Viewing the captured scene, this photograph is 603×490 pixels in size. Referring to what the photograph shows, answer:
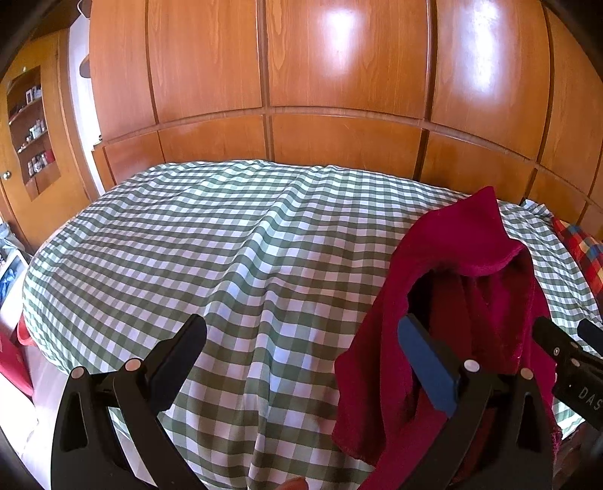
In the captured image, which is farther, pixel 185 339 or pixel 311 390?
pixel 311 390

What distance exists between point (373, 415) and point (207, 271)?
0.757 ft

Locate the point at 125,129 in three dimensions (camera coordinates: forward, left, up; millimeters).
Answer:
(576, 636, 441)

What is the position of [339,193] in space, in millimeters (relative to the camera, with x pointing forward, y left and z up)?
(419, -72, 106)

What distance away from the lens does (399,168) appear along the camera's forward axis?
51.0cm

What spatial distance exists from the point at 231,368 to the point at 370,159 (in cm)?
52.3

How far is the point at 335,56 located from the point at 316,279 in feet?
1.558

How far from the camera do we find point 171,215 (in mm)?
360

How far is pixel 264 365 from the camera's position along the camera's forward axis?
0.177 metres

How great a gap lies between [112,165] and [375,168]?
99.9 cm

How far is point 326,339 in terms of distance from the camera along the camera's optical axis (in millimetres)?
209

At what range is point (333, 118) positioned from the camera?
47.6 centimetres

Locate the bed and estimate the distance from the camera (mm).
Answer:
(234, 234), 321 mm

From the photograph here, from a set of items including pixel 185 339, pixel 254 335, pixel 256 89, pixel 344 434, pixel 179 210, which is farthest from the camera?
pixel 256 89

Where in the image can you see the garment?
[452,271]

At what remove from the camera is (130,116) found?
54.0cm

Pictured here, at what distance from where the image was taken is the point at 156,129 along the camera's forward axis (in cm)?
56.5

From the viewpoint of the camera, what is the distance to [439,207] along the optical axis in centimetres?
39.9

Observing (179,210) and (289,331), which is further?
(179,210)
